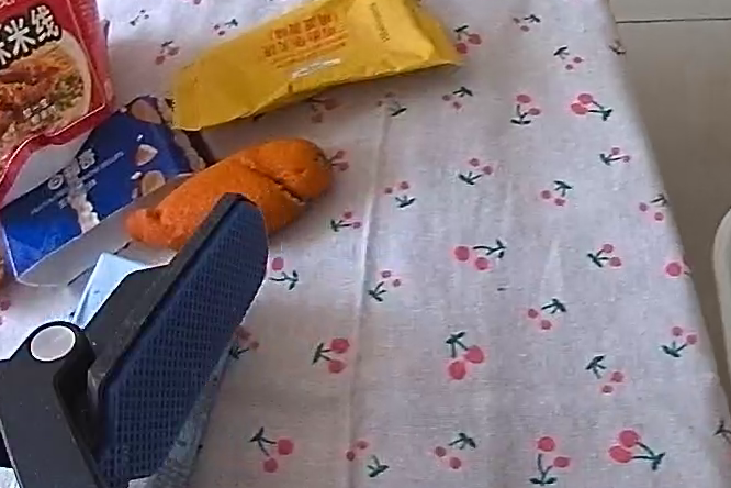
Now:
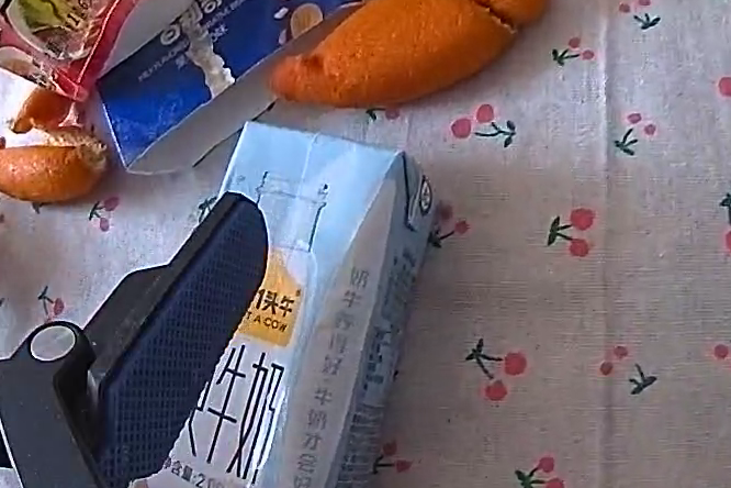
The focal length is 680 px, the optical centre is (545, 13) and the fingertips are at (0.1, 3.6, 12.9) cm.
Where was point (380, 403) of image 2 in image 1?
[187, 469]
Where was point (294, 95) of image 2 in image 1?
[142, 238]
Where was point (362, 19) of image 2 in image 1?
[191, 186]
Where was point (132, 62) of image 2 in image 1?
[26, 198]
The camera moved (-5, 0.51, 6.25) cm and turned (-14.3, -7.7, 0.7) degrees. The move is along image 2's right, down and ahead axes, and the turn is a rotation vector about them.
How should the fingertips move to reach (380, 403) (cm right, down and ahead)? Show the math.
Same point in image 1: (187, 469)
Lens distortion: too large to triangulate
Depth ≈ 14.1 cm
Right of the camera ≈ -4.0 cm
Down from the camera ≈ 9.4 cm
Offset = (right, down, depth) - fingertips = (-4.0, 9.4, 14.1) - (0.1, 3.6, 12.9) = (-4.1, 5.8, 1.2) cm
Between the fingers? no
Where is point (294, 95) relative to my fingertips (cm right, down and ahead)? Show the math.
Same point in image 1: (142, 238)
Lens distortion: too large to triangulate
Depth ≈ 19.1 cm
Right of the camera ≈ -7.4 cm
Down from the camera ≈ 2.4 cm
Offset = (right, down, depth) - fingertips = (-7.4, 2.4, 19.1) - (0.1, 3.6, 12.9) = (-7.5, -1.2, 6.2) cm
Between the fingers? no
